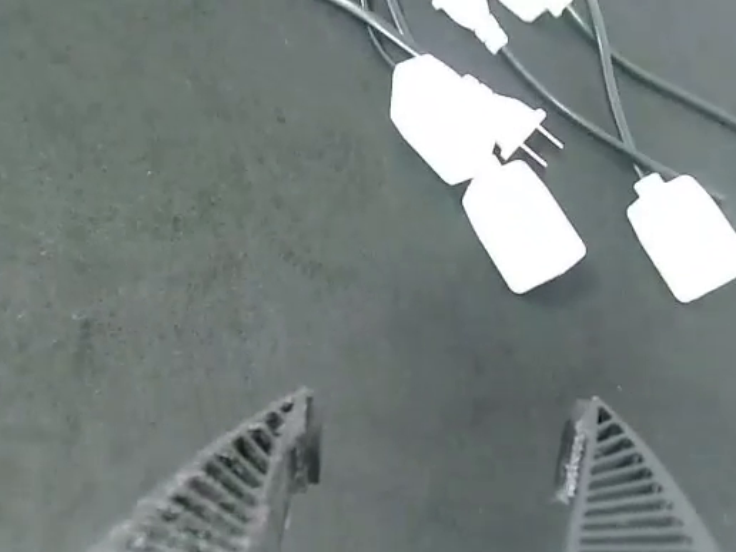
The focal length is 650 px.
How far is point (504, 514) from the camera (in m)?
0.250
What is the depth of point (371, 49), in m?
0.285
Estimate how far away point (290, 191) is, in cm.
26.4
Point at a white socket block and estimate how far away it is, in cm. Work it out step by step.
Position in the image: (524, 226)
Opposite edges: (484, 170), (554, 277)
Apparent size = √((554 − 484)² + (277 − 170)²) = 128 px
Actual size ≈ 5.4 cm
Depth = focal length × actual size ÷ apparent size = 650 × 5.4 ÷ 128 = 27.4 cm
